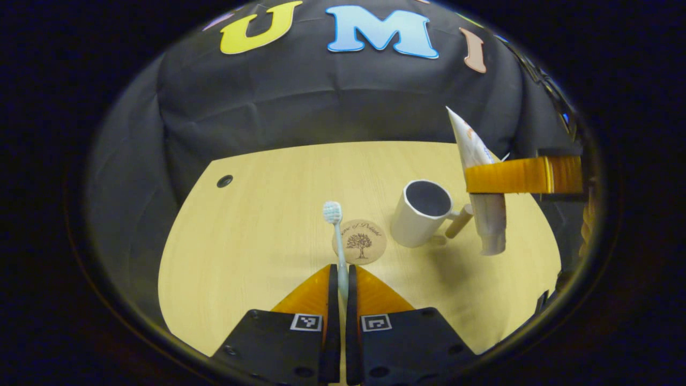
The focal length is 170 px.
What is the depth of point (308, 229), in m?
0.297
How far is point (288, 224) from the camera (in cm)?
30.3
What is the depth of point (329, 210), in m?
0.151
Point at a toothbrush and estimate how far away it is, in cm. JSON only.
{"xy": [332, 207], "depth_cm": 15.2}
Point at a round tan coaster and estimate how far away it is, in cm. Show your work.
Position in the image: (363, 235)
Endpoints: (342, 244), (386, 238)
Apparent span = √((386 - 342)² + (244 - 238)²) = 44 px
Real span ≈ 7.6 cm
Distance = focal length × real span / apparent span = 170 × 7.6 / 44 = 29.4 cm
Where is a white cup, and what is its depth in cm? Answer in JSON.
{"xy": [425, 204], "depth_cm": 26.1}
